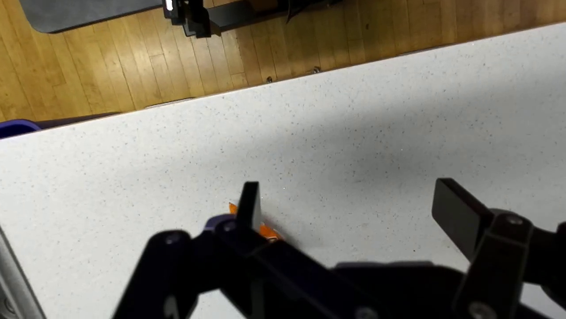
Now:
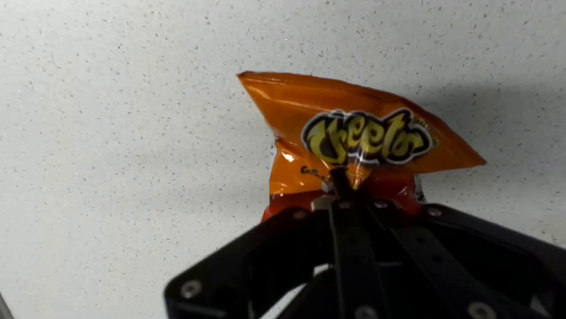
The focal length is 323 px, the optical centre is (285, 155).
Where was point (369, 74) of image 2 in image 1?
[323, 168]
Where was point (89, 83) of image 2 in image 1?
[145, 196]
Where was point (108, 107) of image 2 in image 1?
[158, 209]
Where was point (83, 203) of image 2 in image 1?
hidden
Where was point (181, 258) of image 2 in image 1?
[213, 306]
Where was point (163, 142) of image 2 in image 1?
[197, 227]
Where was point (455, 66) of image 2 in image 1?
[371, 158]
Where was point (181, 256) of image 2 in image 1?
[213, 305]
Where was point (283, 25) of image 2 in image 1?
[268, 148]
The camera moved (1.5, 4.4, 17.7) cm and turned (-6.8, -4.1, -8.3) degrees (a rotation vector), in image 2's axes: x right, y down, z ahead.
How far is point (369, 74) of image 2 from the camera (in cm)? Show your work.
Match in image 1: (323, 168)
Lens distortion: small
With the camera's turn undone = (323, 168) rotated by (6.8, 4.1, 8.3) degrees = (347, 137)
Disparity in y = 137 - 74 = 63 px
Pixels from centre = 137 - 155 = -18 px
Depth = (focal length × move down - pixels from centre × move ahead) / disparity = (323 × 4.4 - (-18) × 17.7) / 63 = (1421.2 - (-318.6)) / 63 = 1739.8 / 63 = 27.6 cm
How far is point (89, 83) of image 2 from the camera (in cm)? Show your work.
Match in image 1: (145, 196)
Lens distortion: small
With the camera's turn undone = (145, 196) rotated by (6.8, 4.1, 8.3) degrees = (171, 139)
Disparity in x = 171 - 89 = 82 px
Pixels from centre = 171 - 285 = -114 px
Depth = (focal length × move right - pixels from centre × move ahead) / disparity = (323 × 1.5 - (-114) × 17.7) / 82 = (484.5 - (-2017.8)) / 82 = 2502.3 / 82 = 30.5 cm
